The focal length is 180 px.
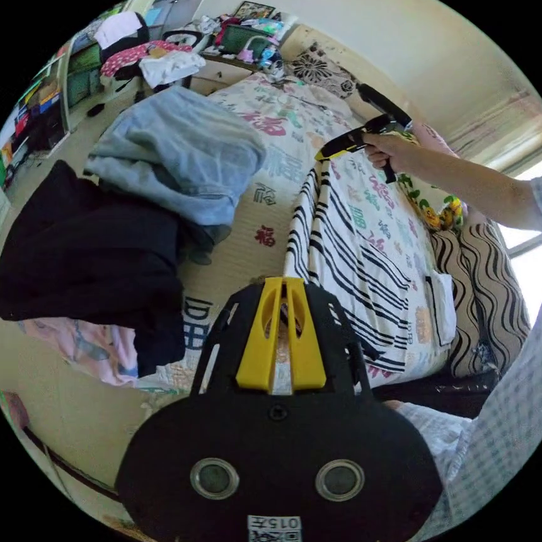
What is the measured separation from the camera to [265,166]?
441mm

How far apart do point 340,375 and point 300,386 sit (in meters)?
0.016

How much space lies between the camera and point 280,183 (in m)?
0.445

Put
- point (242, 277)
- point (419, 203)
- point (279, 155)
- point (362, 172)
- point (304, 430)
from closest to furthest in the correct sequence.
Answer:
1. point (304, 430)
2. point (242, 277)
3. point (279, 155)
4. point (362, 172)
5. point (419, 203)

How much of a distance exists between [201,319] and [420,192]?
138.4 cm

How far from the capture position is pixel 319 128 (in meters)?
0.722

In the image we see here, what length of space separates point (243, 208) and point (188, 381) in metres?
0.356

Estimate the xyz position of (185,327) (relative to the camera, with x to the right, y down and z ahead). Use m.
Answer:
(-0.139, 0.090, 0.261)

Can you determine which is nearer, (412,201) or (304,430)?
(304,430)

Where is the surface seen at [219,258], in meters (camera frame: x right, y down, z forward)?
(-0.096, -0.023, 0.324)

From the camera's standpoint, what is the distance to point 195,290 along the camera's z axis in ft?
0.945

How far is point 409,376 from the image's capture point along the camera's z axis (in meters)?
0.486

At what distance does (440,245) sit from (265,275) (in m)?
1.273

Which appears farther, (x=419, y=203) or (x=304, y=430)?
(x=419, y=203)

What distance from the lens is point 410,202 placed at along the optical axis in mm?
939

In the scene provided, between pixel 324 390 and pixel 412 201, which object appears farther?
pixel 412 201

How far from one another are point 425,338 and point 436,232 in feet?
2.951

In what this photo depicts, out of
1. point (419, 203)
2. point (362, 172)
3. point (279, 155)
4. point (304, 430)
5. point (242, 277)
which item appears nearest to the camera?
point (304, 430)

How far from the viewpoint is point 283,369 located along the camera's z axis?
29.7 cm

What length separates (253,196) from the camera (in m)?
0.394

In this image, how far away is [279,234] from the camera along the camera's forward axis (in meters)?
0.391

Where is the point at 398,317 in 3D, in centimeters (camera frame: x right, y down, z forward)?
(40.2, 14.9, 45.7)

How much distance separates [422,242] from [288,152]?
917 millimetres
